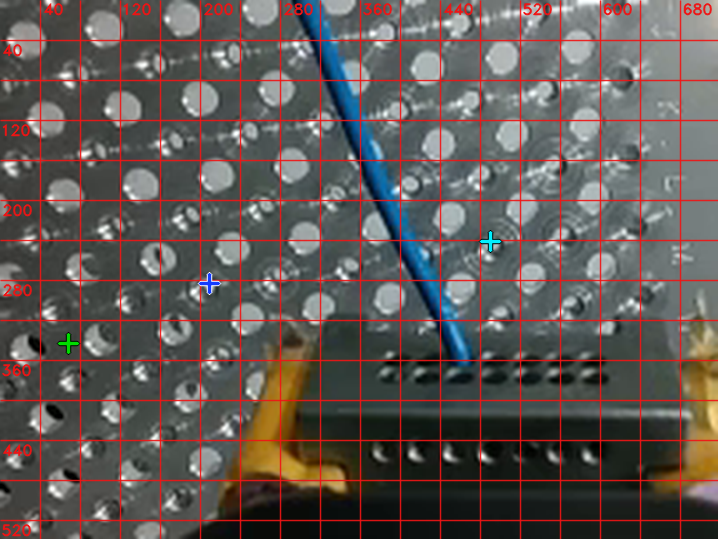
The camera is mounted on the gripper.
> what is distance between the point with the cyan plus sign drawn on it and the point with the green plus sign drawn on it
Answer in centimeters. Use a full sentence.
From the point with the cyan plus sign drawn on it to the point with the green plus sign drawn on it it is 12.2 centimeters.
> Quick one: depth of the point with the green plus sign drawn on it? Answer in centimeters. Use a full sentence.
The range from the camera to the point with the green plus sign drawn on it is 30.9 centimeters.
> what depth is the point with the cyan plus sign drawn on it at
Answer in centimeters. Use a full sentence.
The estimated depth of the point with the cyan plus sign drawn on it from the camera is 30.8 centimeters.
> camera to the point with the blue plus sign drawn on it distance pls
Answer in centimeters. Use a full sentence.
The distance between the lens and the point with the blue plus sign drawn on it is 30.8 centimeters.
